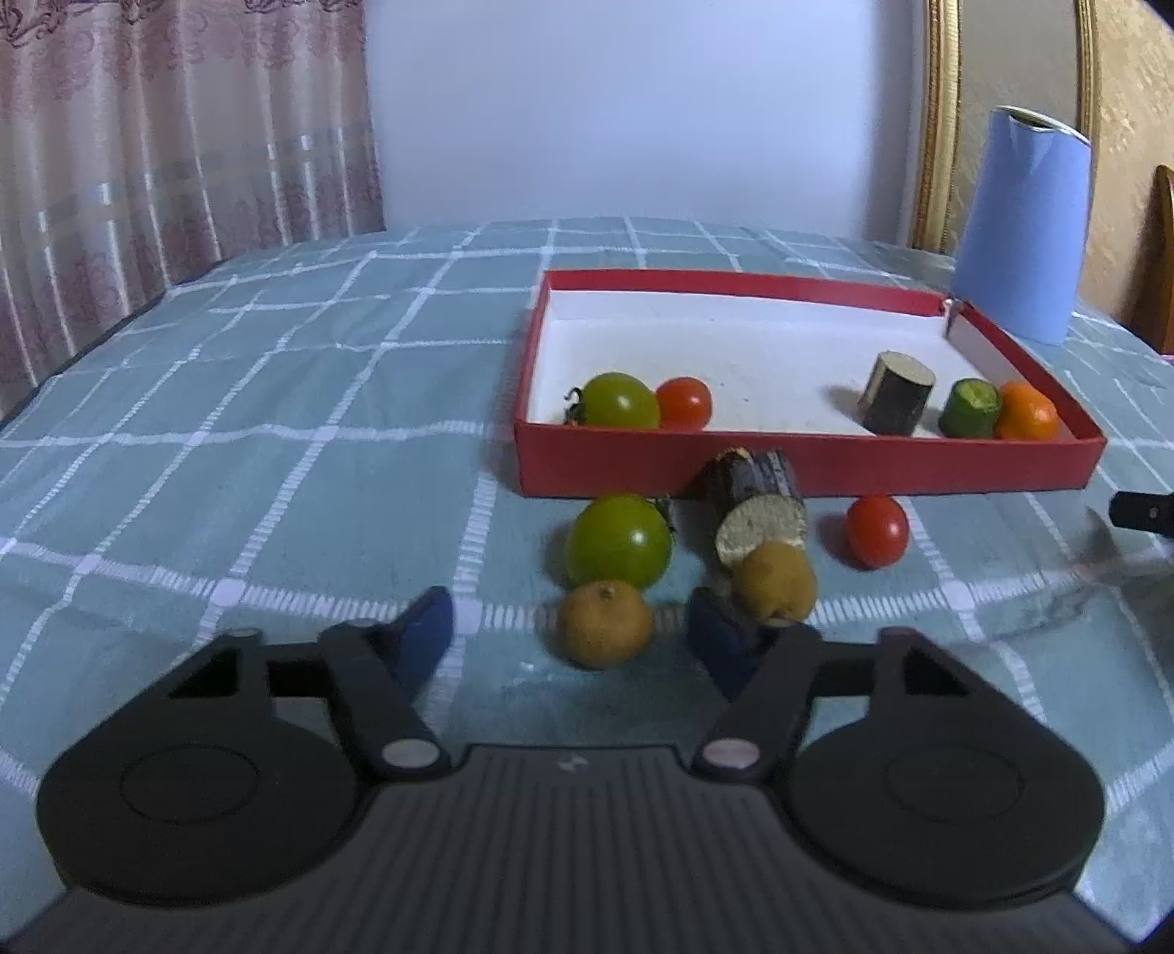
If this were one lens of a stereo pair, which would show the larger disparity between left and right images: the green tomato at (x=621, y=538) or the tall blue jug? -> the green tomato
If the gripper traveled in a straight line from the camera to each object, which trip would be shorter, the red tomato at (x=878, y=525) or the tall blue jug? -> the red tomato
Would a rightward swipe starting at the tall blue jug, as seen by the camera, head toward the brown fruit at (x=605, y=617)? -> no
If a visual-servo error is the green tomato at (x=621, y=538)'s pixel position minus the tall blue jug's, does the x part of that error point right or left? -> left
Does nudging the red tomato at (x=878, y=525) on its right side, as the camera sees it, move it farther or closer, relative to the brown fruit at (x=605, y=617)? -> closer
Mirror this picture across its horizontal midline: is the red tomato at (x=878, y=525) now right or left of centre? -> right
